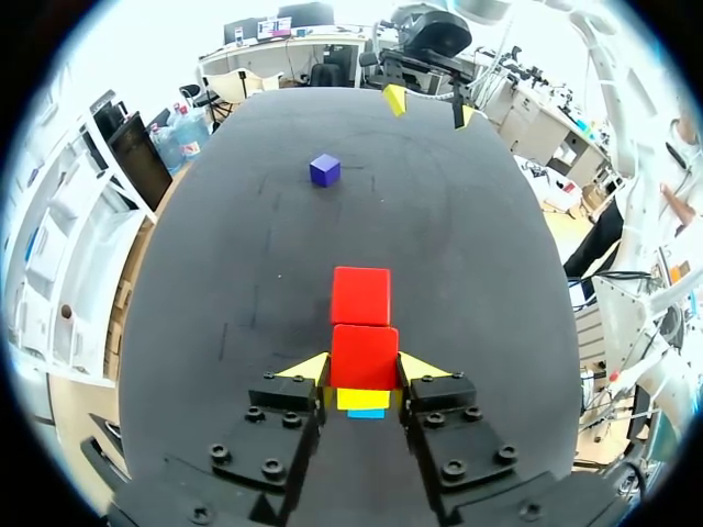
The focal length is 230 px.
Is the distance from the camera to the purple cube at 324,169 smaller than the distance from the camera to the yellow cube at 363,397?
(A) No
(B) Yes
A
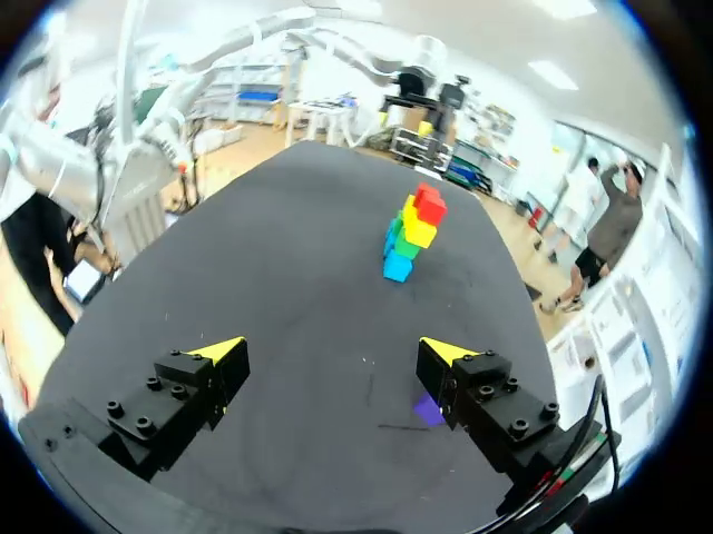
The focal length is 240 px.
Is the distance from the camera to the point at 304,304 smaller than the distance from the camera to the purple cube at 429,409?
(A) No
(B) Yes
A
